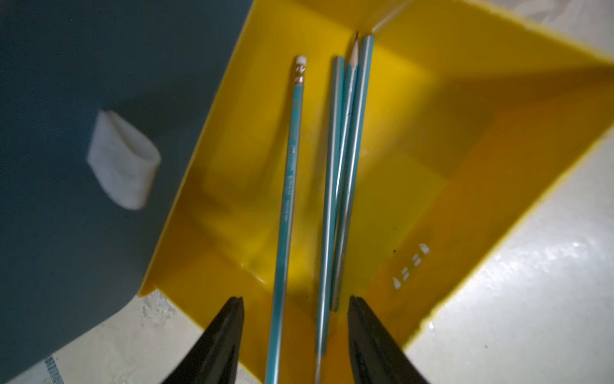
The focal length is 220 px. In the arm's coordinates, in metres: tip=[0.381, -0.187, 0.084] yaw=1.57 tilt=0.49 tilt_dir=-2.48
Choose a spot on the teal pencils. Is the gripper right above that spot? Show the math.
Teal pencils: at (342, 166)
Spot straight below the gripper: (319, 269)
Offset right in the image: about 0.012 m
Offset up in the image: about 0.059 m
Image right, in the arm's axes = (cos(yaw), sin(yaw)) = (cos(1.57), sin(1.57)) = (0.001, 1.000)
Image up, in the arm's axes = (-sin(yaw), cos(yaw)) = (-1.000, 0.001)
Move = offset right * image right + offset up * image up = 0.012 * (0.001, 1.000) + 0.059 * (-1.000, 0.001) = (-0.059, 0.012) m
Target = tip + move = (0.381, -0.187) + (-0.059, 0.012) = (0.322, -0.175) m
Distance to move = sqrt((-0.059)^2 + 0.012^2) = 0.060 m
Lined up (within 0.02 m)? 0.060 >= 0.02, so no
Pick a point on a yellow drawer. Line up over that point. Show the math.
Yellow drawer: at (465, 132)
Spot straight below the gripper: (319, 269)
Offset right in the image: about 0.079 m
Offset up in the image: about 0.076 m
Image right, in the arm's axes = (cos(yaw), sin(yaw)) = (cos(1.57), sin(1.57)) = (0.001, 1.000)
Image up, in the arm's axes = (-sin(yaw), cos(yaw)) = (-1.000, 0.001)
Move = offset right * image right + offset up * image up = 0.079 * (0.001, 1.000) + 0.076 * (-1.000, 0.001) = (-0.076, 0.079) m
Target = tip + move = (0.381, -0.187) + (-0.076, 0.079) = (0.305, -0.108) m
Distance to move = sqrt((-0.076)^2 + 0.079^2) = 0.110 m
Lined up before the move (within 0.02 m)? 0.110 >= 0.02, so no
